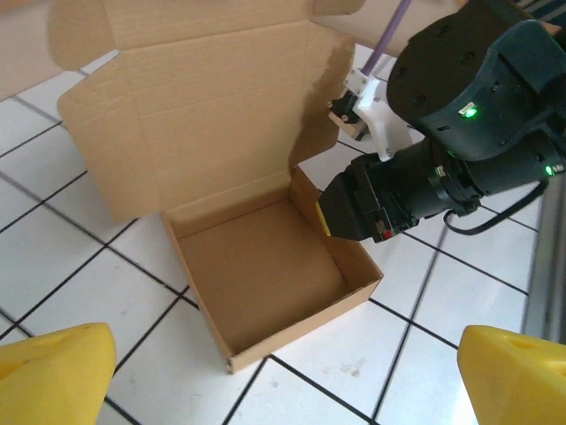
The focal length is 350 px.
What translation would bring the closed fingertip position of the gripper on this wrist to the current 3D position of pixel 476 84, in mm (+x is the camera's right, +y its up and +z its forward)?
(88, 94, 65)

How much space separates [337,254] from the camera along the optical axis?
0.362 meters

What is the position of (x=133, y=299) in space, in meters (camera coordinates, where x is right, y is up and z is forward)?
(-0.139, -0.080, 0.328)

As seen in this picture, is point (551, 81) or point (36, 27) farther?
point (36, 27)

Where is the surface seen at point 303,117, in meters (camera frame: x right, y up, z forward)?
(0.021, 0.091, 0.329)

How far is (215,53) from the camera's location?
0.244 metres

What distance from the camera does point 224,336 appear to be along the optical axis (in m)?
0.314

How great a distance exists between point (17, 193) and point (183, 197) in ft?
0.710

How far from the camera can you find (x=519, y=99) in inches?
6.79

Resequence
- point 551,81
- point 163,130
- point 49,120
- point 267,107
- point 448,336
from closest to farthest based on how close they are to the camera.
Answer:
1. point 551,81
2. point 163,130
3. point 267,107
4. point 448,336
5. point 49,120

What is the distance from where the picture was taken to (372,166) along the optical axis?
0.265 metres

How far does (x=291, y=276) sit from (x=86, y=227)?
0.225 metres

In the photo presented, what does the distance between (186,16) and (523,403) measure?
0.247 m

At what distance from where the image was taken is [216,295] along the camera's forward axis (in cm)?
33.8

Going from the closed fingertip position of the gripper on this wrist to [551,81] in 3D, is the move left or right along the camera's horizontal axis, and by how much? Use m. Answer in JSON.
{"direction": "right", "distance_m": 0.132}

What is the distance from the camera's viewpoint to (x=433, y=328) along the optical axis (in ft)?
1.096

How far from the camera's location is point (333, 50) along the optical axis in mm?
289

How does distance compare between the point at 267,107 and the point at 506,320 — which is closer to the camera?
the point at 267,107

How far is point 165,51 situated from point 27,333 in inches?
10.46

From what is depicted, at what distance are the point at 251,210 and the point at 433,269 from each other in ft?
0.688

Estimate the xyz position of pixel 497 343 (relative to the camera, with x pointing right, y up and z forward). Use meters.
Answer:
(0.049, -0.029, 0.079)

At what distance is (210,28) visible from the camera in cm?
23.1

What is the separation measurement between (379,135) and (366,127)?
2.0cm

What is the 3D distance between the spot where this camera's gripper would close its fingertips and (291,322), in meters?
0.243

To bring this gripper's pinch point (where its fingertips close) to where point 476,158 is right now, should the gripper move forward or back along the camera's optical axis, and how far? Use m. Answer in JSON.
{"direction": "forward", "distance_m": 0.106}

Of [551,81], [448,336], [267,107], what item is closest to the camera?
[551,81]

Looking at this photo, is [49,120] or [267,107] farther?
[49,120]
